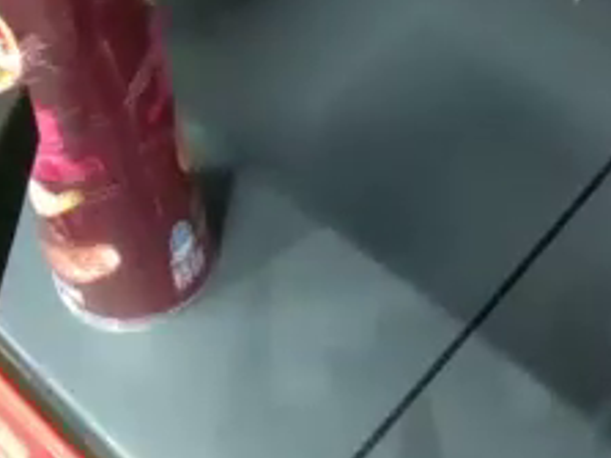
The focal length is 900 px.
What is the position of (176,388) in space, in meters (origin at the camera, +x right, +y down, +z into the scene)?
(-0.049, 0.060, 0.349)

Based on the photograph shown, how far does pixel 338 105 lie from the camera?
419 millimetres

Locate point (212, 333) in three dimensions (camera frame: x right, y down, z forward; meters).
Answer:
(-0.037, 0.041, 0.362)

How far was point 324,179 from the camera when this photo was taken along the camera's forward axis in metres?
0.40

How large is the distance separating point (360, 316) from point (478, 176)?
8.7cm

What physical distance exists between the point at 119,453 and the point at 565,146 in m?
0.23

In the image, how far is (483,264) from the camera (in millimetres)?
375

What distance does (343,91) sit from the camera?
0.42 meters

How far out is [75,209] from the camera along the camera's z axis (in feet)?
0.93

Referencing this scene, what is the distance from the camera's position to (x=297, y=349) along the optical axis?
14.04 inches

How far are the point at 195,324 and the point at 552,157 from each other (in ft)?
0.57

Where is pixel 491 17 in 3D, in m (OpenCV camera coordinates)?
(0.095, -0.108, 0.448)

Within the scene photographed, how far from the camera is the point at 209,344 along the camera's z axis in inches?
14.13

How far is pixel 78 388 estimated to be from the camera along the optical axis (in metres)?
0.35

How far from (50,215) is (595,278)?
0.22 m

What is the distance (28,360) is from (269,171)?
128 mm

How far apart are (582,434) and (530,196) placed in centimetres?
10.6

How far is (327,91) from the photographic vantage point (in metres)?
0.42
